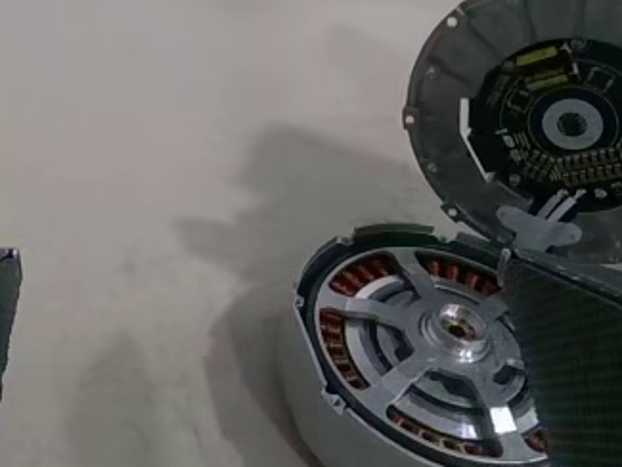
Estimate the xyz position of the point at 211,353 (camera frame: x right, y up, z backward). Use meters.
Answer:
(-0.029, -0.035, -0.219)

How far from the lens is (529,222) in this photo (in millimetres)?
209

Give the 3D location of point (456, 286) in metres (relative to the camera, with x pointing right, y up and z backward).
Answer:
(0.037, -0.014, -0.205)

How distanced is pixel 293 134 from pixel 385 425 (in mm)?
173

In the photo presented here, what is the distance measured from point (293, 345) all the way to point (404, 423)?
0.109 ft

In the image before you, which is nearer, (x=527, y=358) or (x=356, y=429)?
(x=527, y=358)

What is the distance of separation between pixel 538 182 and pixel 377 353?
0.217 ft

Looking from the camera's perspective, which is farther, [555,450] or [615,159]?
[615,159]

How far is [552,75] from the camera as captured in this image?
0.648 feet

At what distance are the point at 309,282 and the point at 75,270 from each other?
7.8 cm

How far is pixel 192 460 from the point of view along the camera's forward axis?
0.628ft

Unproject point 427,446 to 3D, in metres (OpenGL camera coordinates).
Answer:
(0.024, -0.046, -0.168)

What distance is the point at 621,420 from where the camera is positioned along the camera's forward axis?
3.20 inches

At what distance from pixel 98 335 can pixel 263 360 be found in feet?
0.157

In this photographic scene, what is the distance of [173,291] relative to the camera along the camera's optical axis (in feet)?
0.768

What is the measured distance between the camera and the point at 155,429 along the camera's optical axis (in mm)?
196

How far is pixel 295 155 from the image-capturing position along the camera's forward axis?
30.8cm

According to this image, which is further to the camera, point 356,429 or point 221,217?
point 221,217

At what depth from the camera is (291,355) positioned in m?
0.193

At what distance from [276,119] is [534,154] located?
0.465 feet

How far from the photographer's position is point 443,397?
0.593 ft

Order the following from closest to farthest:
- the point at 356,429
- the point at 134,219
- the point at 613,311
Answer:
the point at 613,311 → the point at 356,429 → the point at 134,219

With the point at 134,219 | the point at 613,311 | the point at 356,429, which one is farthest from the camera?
the point at 134,219
